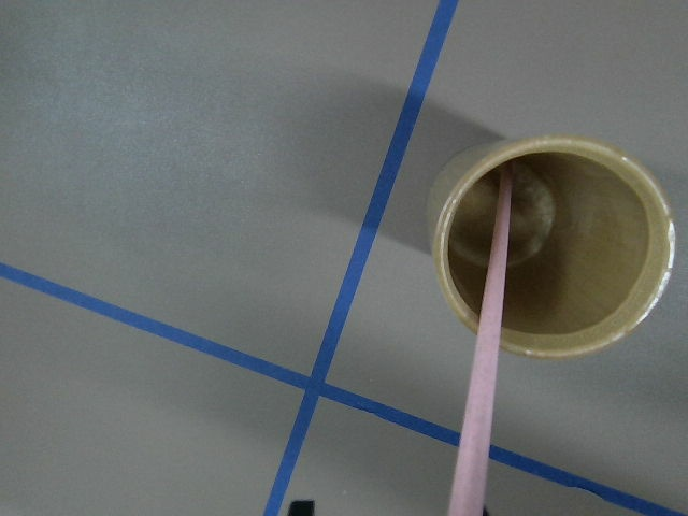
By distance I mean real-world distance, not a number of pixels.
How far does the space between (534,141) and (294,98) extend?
0.561 ft

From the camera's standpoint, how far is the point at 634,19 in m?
0.270

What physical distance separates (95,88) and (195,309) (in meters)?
0.153

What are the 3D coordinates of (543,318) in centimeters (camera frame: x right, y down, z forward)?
(8.3, 2.6, 20.8)

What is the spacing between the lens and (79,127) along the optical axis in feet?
1.040

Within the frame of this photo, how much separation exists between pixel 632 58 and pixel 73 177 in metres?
0.345

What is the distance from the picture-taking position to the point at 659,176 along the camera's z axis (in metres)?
0.285

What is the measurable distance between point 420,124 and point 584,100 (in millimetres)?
92

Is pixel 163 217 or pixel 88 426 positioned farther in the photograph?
pixel 88 426

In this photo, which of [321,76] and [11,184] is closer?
[321,76]

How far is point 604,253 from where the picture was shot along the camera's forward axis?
0.213 m

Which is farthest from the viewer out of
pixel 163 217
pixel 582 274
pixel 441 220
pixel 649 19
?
pixel 163 217

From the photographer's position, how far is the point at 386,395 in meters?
0.329

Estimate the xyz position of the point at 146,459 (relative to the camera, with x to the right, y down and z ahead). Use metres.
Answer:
(-0.143, 0.147, 0.359)

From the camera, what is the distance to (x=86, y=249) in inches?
13.10

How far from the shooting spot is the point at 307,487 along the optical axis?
349 mm

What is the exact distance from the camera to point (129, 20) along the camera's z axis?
30.1cm

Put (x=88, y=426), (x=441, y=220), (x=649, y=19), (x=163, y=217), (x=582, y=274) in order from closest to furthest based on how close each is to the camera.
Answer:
(x=441, y=220), (x=582, y=274), (x=649, y=19), (x=163, y=217), (x=88, y=426)

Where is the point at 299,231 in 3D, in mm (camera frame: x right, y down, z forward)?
(-29, -16, 314)

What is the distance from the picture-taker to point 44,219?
0.332 meters

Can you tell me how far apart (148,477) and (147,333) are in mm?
111

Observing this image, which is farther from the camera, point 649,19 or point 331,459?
point 331,459
